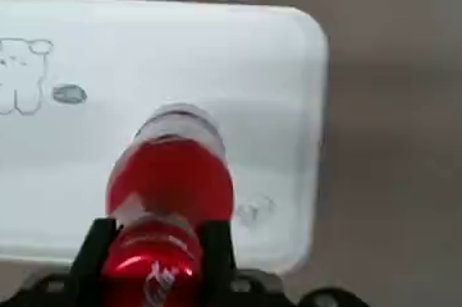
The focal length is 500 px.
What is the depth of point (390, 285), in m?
0.43
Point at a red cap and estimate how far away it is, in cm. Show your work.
Position in the image: (151, 274)
Endpoints: (104, 283), (200, 283)
Size in the image = 200 - 104 = 96 px
True size ≈ 2.4 cm
Distance from the camera = focal length · true size / size in the image = 500 · 2.4 / 96 = 12.5 cm
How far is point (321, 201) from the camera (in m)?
0.42
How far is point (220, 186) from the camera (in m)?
0.19
